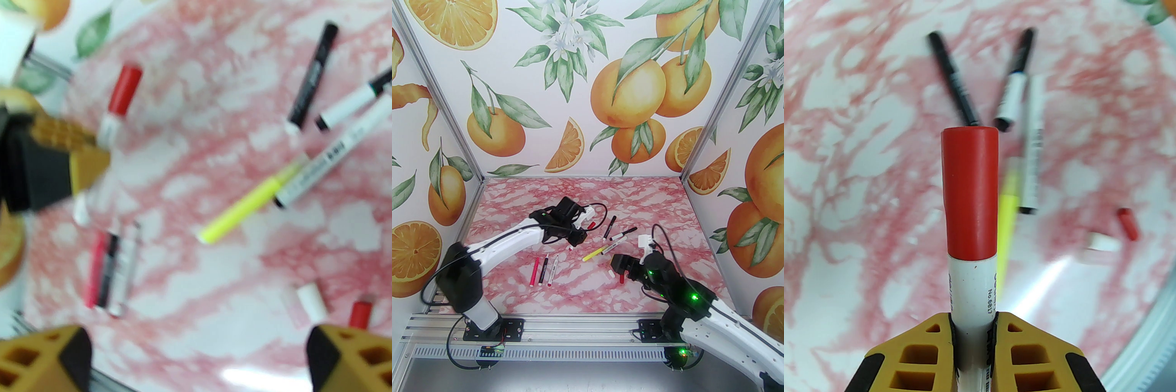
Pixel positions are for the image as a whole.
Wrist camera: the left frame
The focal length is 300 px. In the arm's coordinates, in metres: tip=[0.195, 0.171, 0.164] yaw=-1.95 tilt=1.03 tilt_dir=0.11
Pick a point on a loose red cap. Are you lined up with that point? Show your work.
Loose red cap: at (360, 314)
Spot straight below the gripper: (331, 320)
Error right in the picture ≈ 0.027 m
Error up in the picture ≈ 0.001 m
Picture right, in the arm's axes = (cos(yaw), sin(yaw)) = (cos(-1.95), sin(-1.95)) = (-0.370, -0.929)
Picture up, in the arm's axes = (-sin(yaw), cos(yaw)) = (0.929, -0.370)
Move = error right × picture right + error up × picture up = 0.027 × (-0.370, -0.929) + 0.001 × (0.929, -0.370) = (-0.009, -0.025) m
Target = tip + move = (0.195, 0.171) + (-0.009, -0.025) = (0.186, 0.146) m
Length of the move = √((-0.009)² + (-0.025)²) = 0.027 m
Lined up (within 0.02 m)? 0.027 ≥ 0.02, so no
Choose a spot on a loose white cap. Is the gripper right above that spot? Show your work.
Loose white cap: at (312, 302)
Spot straight below the gripper: (331, 320)
Error right in the picture ≈ -0.012 m
Error up in the picture ≈ 0.017 m
Picture right, in the arm's axes = (cos(yaw), sin(yaw)) = (cos(-1.95), sin(-1.95)) = (-0.370, -0.929)
Picture up, in the arm's axes = (-sin(yaw), cos(yaw)) = (0.929, -0.370)
Move = error right × picture right + error up × picture up = -0.012 × (-0.370, -0.929) + 0.017 × (0.929, -0.370) = (0.020, 0.005) m
Target = tip + move = (0.195, 0.171) + (0.020, 0.005) = (0.215, 0.176) m
Length of the move = √(0.020² + 0.005²) = 0.021 m
Lined up (within 0.02 m)? 0.021 ≥ 0.02, so no
